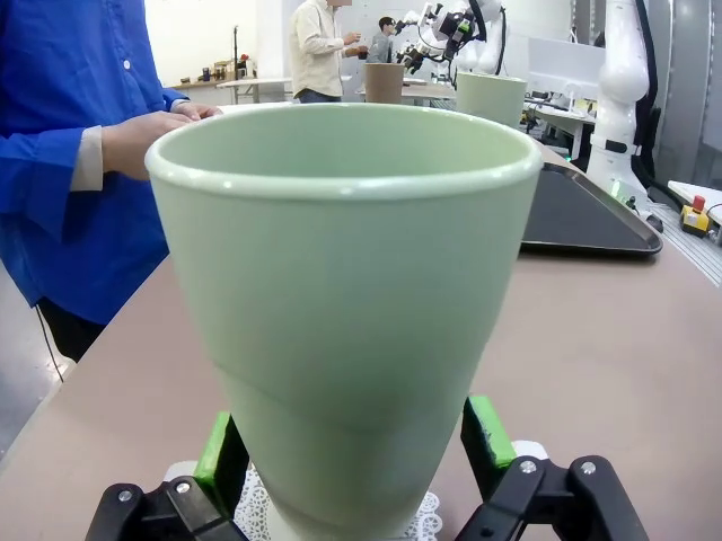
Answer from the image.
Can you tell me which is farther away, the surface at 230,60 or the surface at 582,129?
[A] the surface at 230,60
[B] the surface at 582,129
[A]
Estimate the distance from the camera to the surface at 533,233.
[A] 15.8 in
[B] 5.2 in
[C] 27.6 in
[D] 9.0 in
[A]
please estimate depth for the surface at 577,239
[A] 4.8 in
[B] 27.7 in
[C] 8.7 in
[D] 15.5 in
[D]
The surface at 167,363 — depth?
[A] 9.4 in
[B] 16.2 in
[A]
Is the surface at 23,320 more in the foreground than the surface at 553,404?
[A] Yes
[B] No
[B]
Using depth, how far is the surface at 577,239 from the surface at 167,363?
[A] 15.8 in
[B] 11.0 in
[A]
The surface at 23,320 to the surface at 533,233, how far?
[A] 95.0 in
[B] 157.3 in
[A]
